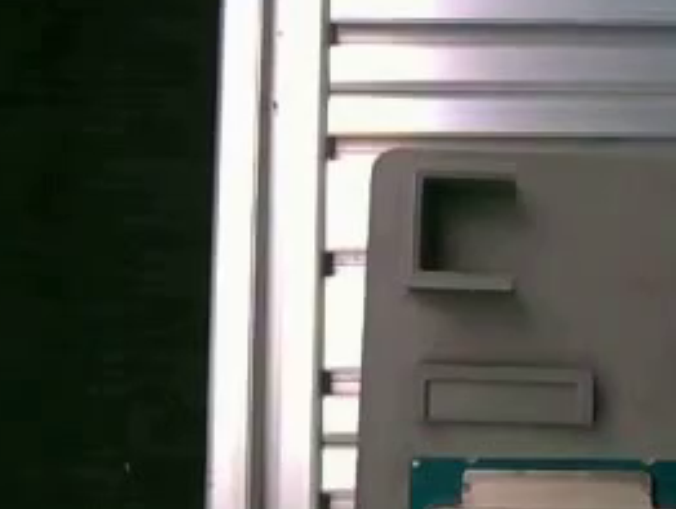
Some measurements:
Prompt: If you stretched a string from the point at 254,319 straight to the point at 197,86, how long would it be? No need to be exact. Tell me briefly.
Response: Close to 0.9 meters.

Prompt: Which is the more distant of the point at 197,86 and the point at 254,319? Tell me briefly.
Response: The point at 197,86 is the more distant one.

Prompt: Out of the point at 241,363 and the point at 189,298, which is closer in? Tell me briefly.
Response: The point at 241,363 is closer.

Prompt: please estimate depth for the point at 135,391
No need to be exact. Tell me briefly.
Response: Roughly 1.2 meters from the viewpoint.

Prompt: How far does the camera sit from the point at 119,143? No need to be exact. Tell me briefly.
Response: Close to 1.2 meters.

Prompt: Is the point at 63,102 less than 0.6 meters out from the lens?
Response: no

